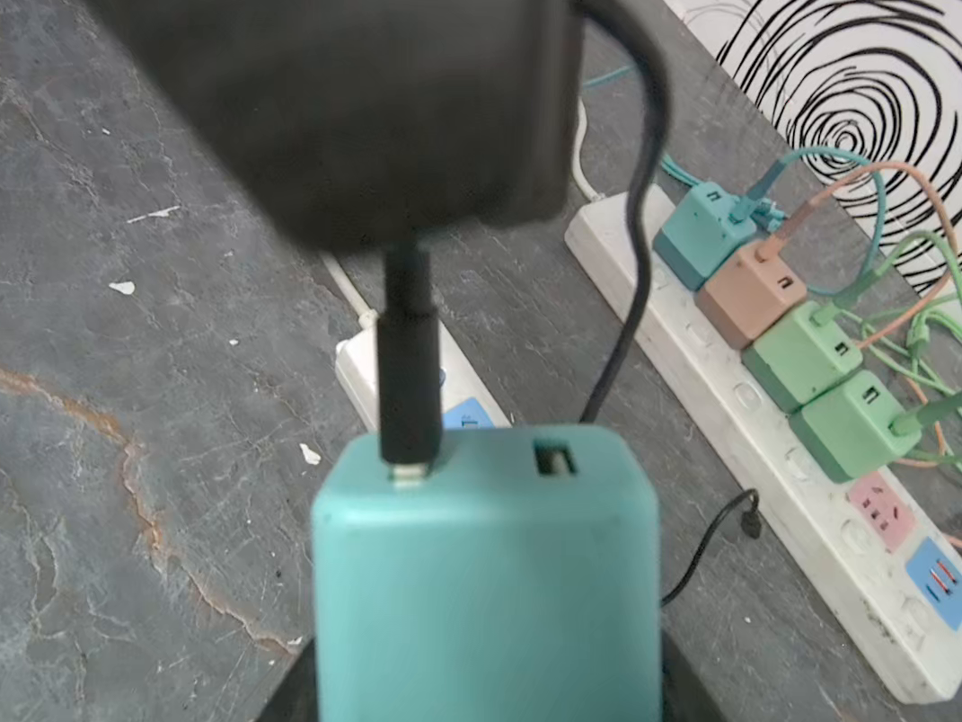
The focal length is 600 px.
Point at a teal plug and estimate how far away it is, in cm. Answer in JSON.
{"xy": [704, 232], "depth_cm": 34.9}
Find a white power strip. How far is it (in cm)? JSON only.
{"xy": [860, 535], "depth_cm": 31.4}
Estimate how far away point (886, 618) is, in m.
0.296
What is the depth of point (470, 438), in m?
0.083
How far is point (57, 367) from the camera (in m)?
0.258
